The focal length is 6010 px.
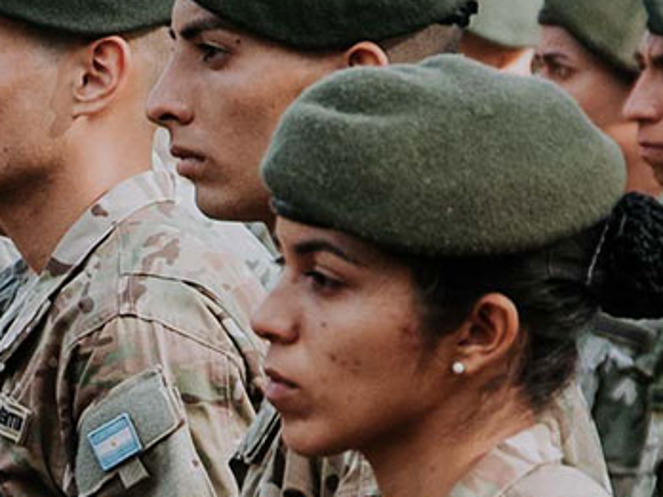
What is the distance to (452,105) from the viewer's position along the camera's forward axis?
5.95 metres

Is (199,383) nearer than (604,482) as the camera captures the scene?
No

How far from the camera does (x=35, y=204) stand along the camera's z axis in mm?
8179

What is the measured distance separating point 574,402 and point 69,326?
1.58 m

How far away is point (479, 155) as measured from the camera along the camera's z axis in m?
5.90

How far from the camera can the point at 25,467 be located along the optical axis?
25.3 ft

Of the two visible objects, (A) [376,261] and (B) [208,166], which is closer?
(A) [376,261]

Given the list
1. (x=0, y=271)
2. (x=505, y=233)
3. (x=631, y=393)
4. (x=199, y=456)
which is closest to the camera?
(x=505, y=233)

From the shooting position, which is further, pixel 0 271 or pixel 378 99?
pixel 0 271

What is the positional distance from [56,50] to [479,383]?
2199mm

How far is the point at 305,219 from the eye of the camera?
19.8 ft

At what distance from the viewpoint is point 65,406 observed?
7.62 metres

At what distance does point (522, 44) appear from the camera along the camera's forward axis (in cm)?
1392

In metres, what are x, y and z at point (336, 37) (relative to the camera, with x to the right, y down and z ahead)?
(0.01, -0.27, 7.72)

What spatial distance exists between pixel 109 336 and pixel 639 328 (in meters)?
4.80

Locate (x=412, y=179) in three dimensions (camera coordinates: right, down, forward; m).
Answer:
(0.08, -0.07, 5.89)

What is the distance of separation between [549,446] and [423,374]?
149 mm

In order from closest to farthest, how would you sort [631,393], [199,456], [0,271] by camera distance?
[199,456]
[0,271]
[631,393]

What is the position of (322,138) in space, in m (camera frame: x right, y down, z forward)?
(-0.01, -0.11, 5.96)

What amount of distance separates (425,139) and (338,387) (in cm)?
30

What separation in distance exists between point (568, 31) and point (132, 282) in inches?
222

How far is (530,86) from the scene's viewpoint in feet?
19.8

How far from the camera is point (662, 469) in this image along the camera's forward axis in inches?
459
